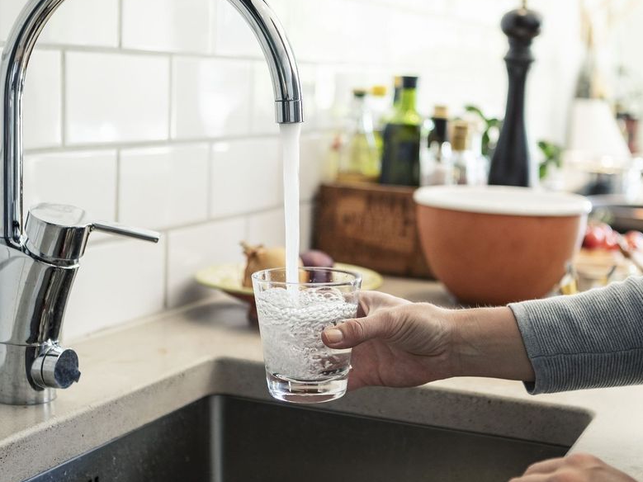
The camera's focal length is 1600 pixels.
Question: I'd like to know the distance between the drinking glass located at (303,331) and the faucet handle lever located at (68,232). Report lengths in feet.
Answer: I'd say 0.7ft.

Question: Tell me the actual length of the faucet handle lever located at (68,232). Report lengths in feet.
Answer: Probably 0.4ft.

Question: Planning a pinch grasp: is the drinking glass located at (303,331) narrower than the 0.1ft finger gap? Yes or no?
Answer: no

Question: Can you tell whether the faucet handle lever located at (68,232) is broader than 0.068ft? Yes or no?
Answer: yes

